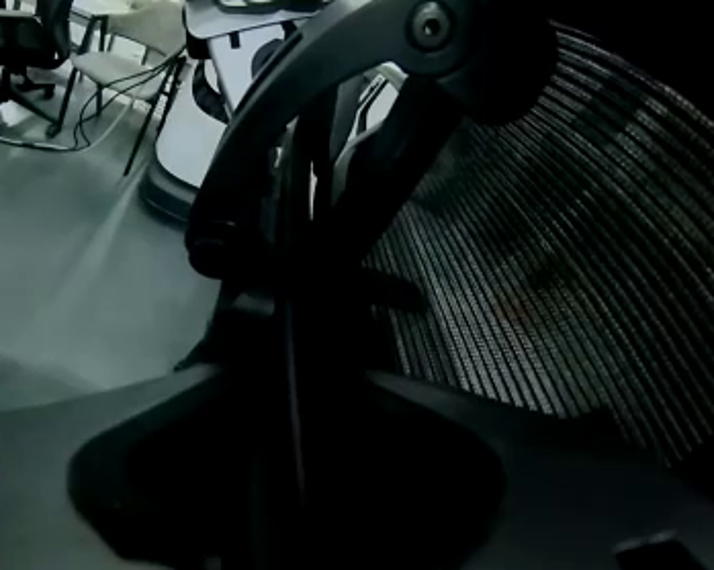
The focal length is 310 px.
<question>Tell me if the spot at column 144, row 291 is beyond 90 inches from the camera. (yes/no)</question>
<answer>no</answer>
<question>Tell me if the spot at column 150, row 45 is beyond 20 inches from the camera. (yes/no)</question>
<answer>yes</answer>
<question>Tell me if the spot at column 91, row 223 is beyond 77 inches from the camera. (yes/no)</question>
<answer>no</answer>
